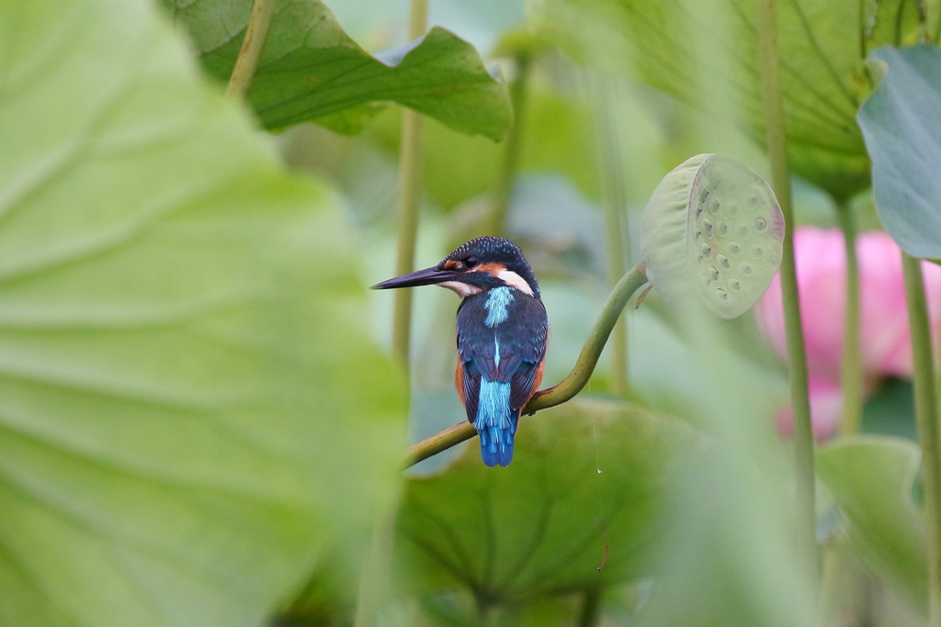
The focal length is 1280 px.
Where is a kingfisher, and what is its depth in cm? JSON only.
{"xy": [492, 337], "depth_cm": 76.0}
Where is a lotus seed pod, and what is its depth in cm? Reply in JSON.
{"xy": [712, 235], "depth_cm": 62.2}
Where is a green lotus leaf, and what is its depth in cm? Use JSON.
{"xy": [546, 507], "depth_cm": 94.3}
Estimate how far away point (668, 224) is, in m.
0.61
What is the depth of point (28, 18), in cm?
56.3
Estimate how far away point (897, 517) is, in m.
1.02
